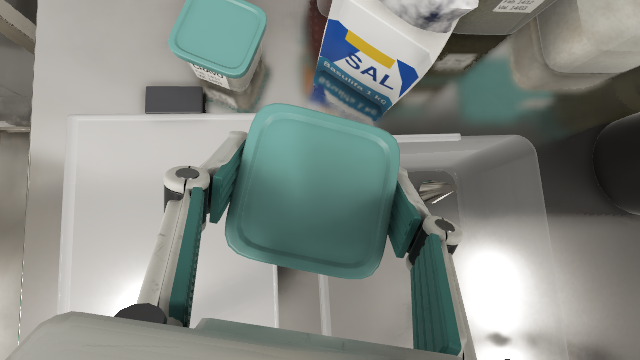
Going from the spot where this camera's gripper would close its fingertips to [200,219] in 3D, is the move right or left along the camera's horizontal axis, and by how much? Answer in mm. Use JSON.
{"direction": "left", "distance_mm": 38}

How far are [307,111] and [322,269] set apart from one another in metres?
0.080

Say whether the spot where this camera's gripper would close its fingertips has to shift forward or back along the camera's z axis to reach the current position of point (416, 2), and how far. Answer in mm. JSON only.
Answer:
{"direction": "forward", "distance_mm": 62}

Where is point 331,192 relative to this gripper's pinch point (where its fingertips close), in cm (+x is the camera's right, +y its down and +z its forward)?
(0.8, 0.7, -1.8)

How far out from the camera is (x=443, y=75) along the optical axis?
39.6 cm

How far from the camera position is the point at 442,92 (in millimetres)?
392

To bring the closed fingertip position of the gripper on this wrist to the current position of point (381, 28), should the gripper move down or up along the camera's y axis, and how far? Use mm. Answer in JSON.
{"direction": "up", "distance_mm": 128}

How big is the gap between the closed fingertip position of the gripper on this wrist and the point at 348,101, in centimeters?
22.6

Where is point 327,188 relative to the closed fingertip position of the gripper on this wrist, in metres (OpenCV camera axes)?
(0.006, 0.005, -0.018)

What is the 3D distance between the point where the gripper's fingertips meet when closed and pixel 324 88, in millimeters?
228

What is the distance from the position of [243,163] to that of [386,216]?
7.6 cm

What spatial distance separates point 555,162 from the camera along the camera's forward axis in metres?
0.400

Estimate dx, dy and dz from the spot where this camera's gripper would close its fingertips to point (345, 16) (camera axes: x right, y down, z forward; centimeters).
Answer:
(2.5, -14.4, 9.6)

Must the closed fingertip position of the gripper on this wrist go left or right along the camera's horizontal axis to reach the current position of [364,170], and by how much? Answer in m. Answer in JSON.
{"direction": "right", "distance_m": 0.025}

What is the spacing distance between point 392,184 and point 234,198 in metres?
0.080

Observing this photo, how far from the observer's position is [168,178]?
11.5 centimetres

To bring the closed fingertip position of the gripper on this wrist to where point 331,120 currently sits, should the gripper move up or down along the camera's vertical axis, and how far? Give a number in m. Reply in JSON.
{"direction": "up", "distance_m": 0.030}

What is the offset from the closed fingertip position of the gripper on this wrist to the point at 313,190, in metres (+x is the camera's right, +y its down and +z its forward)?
(-0.001, 0.006, -0.019)

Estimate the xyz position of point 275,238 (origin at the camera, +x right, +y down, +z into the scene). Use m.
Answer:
(-0.022, 0.028, 0.148)

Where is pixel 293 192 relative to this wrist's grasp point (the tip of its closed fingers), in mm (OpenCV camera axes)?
(-11, 7, -20)
